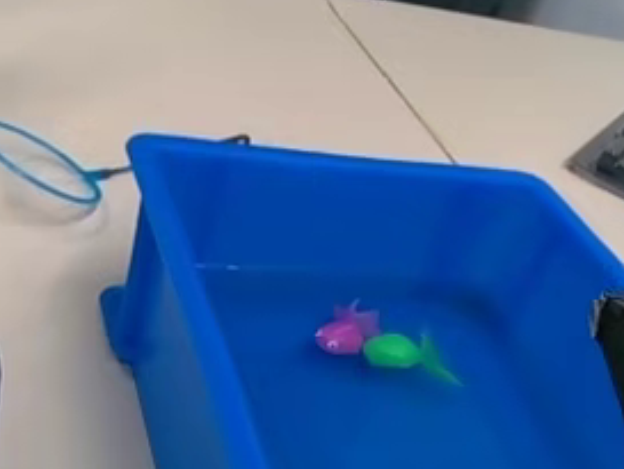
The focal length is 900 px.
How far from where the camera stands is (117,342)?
336 mm

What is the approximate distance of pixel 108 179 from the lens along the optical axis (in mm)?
448

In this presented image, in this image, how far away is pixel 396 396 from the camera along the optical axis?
357 mm

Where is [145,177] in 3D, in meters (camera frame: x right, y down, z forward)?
(-0.058, -0.020, 0.308)

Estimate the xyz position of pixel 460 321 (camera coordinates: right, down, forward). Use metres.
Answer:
(0.066, 0.040, 0.413)

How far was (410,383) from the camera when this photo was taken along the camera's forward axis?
1.203 feet

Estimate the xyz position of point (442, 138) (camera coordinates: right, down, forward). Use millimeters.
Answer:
(88, -65, 634)

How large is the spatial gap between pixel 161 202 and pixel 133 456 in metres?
0.087

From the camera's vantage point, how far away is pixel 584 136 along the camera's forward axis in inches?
27.94

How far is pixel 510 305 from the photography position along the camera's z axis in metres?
0.410

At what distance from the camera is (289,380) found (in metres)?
0.345

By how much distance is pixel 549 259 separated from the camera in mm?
396

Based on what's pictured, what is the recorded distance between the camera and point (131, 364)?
1.101 ft

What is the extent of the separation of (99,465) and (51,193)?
173 millimetres
